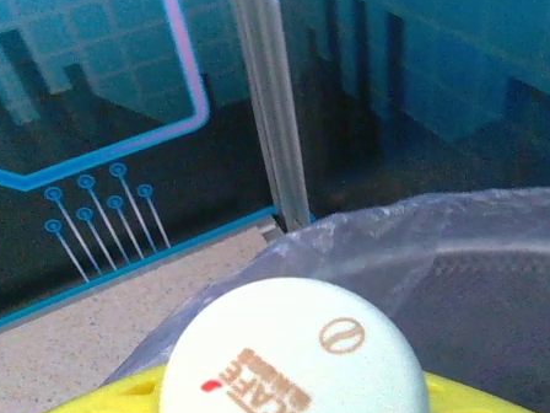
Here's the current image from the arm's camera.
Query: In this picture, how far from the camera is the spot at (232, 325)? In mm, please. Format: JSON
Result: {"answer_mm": 68}
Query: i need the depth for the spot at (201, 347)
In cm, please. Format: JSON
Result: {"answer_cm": 6.6}
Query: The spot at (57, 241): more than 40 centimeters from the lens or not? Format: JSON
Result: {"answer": true}
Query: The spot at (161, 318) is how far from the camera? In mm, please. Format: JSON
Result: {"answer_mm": 533}
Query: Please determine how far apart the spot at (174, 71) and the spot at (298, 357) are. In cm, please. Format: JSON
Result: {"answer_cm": 48.3}
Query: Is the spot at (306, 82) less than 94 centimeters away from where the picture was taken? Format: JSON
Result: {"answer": true}
